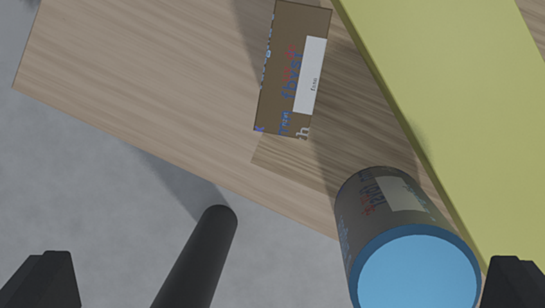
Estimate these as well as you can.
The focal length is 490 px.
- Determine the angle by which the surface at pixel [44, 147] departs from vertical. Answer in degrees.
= 90
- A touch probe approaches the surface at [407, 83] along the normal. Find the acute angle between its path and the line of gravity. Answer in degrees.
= 0
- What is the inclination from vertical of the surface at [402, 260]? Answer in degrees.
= 90
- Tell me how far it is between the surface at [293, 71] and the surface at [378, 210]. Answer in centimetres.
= 8.9
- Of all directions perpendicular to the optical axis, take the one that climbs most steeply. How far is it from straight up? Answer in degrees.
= 76
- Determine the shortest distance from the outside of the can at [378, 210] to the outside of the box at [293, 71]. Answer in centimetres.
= 5.6
